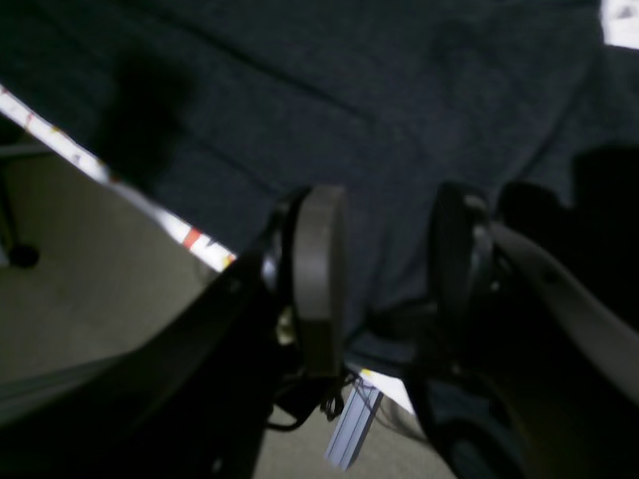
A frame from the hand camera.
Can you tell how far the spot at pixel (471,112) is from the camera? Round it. Roughly 0.20 metres
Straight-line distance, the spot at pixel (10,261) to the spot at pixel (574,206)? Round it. Roughly 1.70 metres
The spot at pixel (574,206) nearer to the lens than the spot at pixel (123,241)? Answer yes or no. Yes
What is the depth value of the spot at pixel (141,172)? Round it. Roughly 0.30 metres
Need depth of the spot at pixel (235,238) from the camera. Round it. Roughly 0.26 metres
